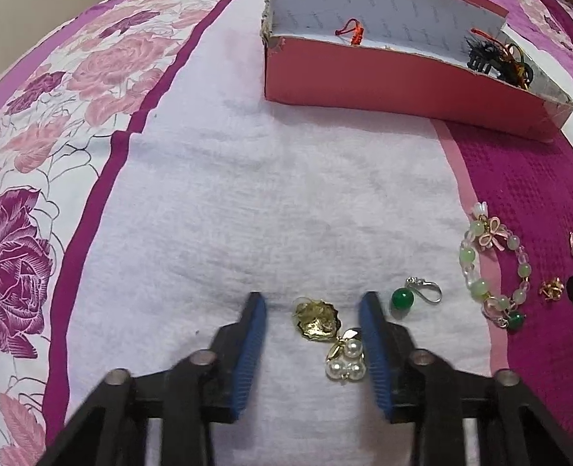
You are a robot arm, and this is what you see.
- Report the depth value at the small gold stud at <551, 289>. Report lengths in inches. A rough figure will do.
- The camera is 4 in from the small gold stud at <551, 289>.
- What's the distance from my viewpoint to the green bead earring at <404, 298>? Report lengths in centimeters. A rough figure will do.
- The camera is 11 cm from the green bead earring at <404, 298>.
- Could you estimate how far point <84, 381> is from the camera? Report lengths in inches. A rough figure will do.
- Estimated at 4 in.
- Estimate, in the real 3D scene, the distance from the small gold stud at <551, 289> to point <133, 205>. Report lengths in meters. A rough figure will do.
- I get 0.22 m.
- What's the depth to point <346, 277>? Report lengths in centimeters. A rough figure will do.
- 12 cm or so.
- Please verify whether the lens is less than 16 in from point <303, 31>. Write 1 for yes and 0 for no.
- 1
